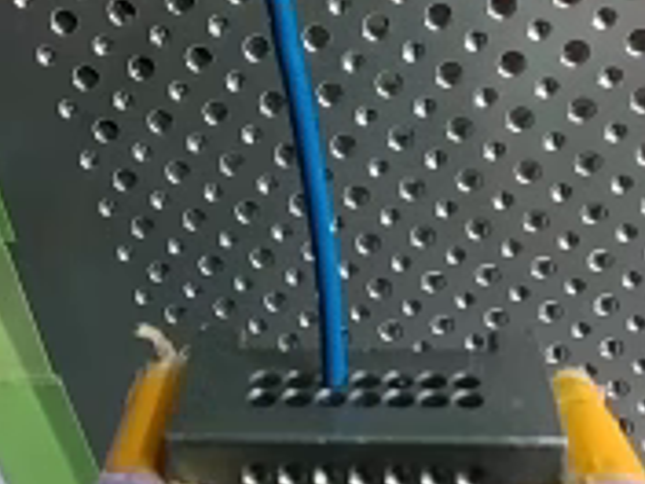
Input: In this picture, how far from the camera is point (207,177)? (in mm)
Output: 388
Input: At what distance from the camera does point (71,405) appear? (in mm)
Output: 456
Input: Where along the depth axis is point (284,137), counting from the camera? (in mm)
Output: 375
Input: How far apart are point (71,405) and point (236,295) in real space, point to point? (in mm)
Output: 94
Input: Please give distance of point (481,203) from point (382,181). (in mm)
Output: 35
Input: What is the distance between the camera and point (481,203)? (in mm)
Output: 381
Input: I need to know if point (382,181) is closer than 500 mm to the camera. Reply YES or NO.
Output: YES
